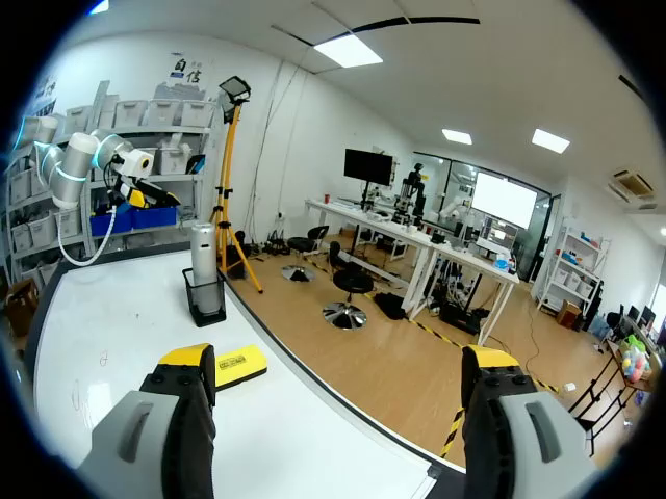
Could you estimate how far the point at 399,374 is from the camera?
1275mm

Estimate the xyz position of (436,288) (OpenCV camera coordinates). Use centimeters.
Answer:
(114.6, 39.9, 237.6)

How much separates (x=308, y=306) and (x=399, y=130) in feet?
15.181

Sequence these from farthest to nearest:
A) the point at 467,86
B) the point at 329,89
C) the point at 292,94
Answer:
the point at 329,89, the point at 292,94, the point at 467,86

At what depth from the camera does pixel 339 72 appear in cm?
230.8

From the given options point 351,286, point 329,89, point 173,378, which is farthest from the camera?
point 329,89

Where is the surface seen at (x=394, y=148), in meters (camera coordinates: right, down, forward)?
(1.306, -2.480, 4.573)

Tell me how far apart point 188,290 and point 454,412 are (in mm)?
1494

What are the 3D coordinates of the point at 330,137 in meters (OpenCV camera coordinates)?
(-0.133, -1.841, 3.112)

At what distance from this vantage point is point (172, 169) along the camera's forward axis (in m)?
1.343

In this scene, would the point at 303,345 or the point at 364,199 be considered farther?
the point at 364,199

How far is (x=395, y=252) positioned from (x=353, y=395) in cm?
277.6

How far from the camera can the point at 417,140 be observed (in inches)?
195.94

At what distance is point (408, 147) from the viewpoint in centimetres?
504.3

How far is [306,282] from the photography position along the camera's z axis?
7.373 ft

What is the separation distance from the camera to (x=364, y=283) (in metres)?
1.631

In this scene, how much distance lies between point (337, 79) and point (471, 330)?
12.304 feet

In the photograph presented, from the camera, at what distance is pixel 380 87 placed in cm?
260.2

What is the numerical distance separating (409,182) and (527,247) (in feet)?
12.502

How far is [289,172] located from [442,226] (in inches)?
93.53

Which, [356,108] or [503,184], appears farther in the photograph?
[356,108]

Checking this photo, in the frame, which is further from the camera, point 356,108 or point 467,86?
point 356,108

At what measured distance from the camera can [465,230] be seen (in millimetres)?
2418
